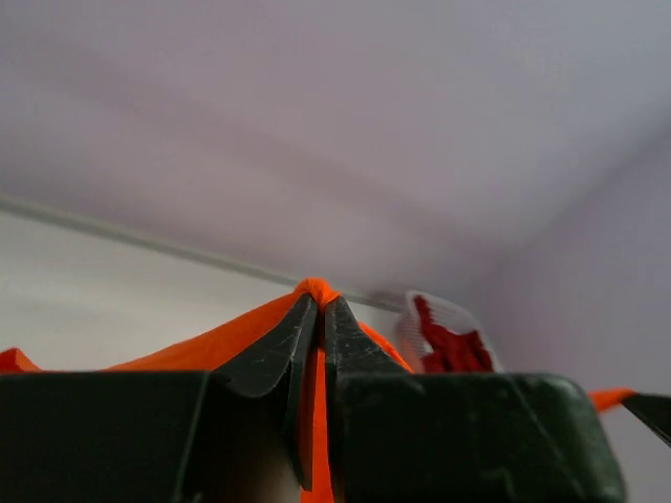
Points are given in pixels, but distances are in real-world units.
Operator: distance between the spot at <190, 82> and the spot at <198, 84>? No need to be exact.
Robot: In the real scene, the spot at <190, 82> and the spot at <198, 84> are separated by 1 cm, point to point.
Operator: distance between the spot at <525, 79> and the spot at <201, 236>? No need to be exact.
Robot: In the real scene, the spot at <525, 79> and the spot at <201, 236> are separated by 65 cm, point to point.
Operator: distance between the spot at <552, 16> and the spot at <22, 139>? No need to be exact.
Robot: In the real scene, the spot at <552, 16> and the spot at <22, 139> are separated by 82 cm, point to point.
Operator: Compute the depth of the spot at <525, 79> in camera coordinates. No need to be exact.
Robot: From the viewpoint of this photo, the spot at <525, 79> is 70 cm away.
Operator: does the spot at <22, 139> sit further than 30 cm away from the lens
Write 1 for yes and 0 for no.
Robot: 1
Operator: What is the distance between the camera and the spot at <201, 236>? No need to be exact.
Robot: Relative to the camera, the spot at <201, 236> sits at a depth of 80 cm.
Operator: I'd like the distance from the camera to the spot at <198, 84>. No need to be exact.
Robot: Looking through the camera, the spot at <198, 84> is about 59 cm away.
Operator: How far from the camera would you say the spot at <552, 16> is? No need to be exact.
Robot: From the lens, the spot at <552, 16> is about 62 cm away.
